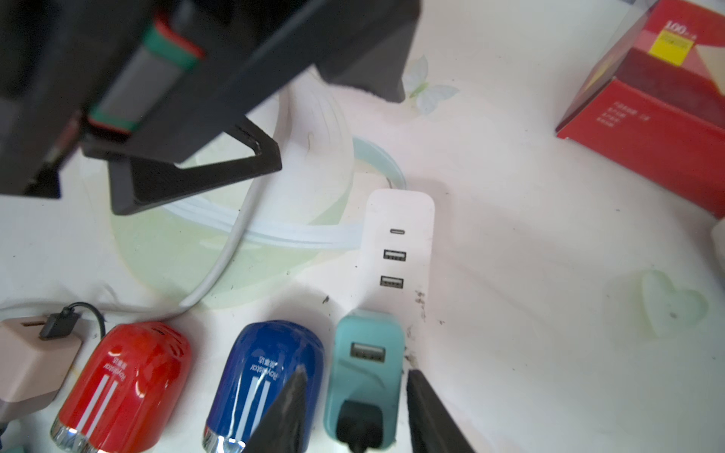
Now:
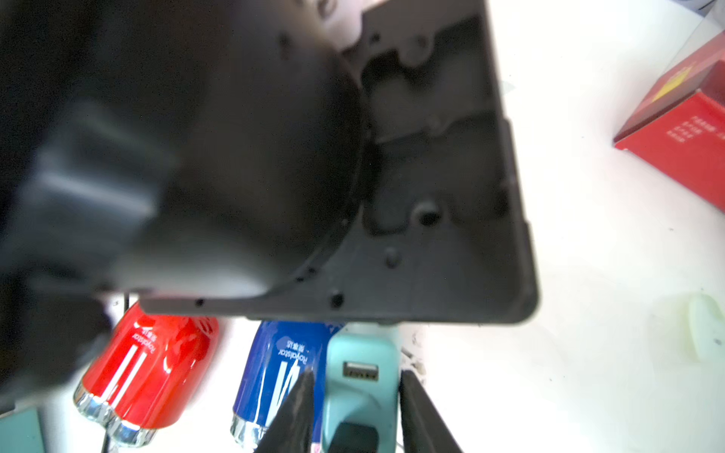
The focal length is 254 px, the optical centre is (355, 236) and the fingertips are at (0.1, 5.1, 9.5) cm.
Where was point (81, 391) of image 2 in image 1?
[57, 426]
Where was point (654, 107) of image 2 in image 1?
[585, 95]
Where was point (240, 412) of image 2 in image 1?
[214, 426]
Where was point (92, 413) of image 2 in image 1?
[67, 444]
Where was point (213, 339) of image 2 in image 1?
[184, 360]
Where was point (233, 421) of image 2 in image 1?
[205, 437]
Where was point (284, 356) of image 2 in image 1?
[256, 371]
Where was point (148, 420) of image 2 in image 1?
[125, 446]
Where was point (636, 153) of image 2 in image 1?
[577, 141]
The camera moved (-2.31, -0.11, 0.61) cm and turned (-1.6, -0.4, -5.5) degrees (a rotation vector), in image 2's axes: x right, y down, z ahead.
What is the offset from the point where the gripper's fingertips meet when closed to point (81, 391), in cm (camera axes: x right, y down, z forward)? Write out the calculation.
Same point in image 1: (57, 426)
Lens distortion: small
Corrected for the turn = (57, 426) rotated by (1.6, 0.4, 5.5) degrees = (51, 385)
Shift in x = 51 - 81 = -30 px
Pixels from centre = 51 - 355 = -304 px
Depth = (focal length * move right - pixels from centre * move ahead) / shift = (254 * (-2.31) - (-304) * 0.61) / (-30) = (-586.74 - (-185.44)) / (-30) = -401.3 / (-30) = 13.4 cm
Right of the camera ~ -14.6 cm
Down from the camera ~ 7.6 cm
From the fingertips = (right, down, depth) - fingertips = (-14.6, 7.6, 13.4) - (0.1, 5.1, 9.5) = (-14.7, 2.5, 3.9) cm
Between the fingers? no
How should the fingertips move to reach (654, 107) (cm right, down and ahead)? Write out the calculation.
Same point in image 1: (585, 95)
Lens distortion: small
Corrected for the turn = (585, 95) rotated by (1.6, 0.4, 5.5) degrees = (605, 108)
Shift in x = 605 - 654 = -49 px
Pixels from centre = 605 - 355 = 250 px
Depth = (focal length * move right - pixels from centre * move ahead) / shift = (254 * (-2.31) - 250 * 0.61) / (-49) = (-586.74 - 152.5) / (-49) = -739.24 / (-49) = 15.1 cm
Right of the camera ~ 17.8 cm
Down from the camera ~ -7.2 cm
From the fingertips = (right, down, depth) - fingertips = (17.8, -7.2, 15.1) - (0.1, 5.1, 9.5) = (17.7, -12.3, 5.6) cm
Between the fingers? no
